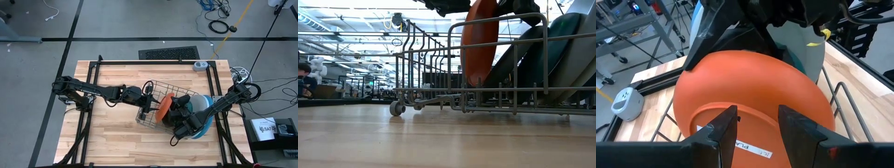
how far is the orange plate located at [749, 94] away from the gripper tips
No need to be exact. -> About 2 centimeters from the orange plate located at [749, 94].
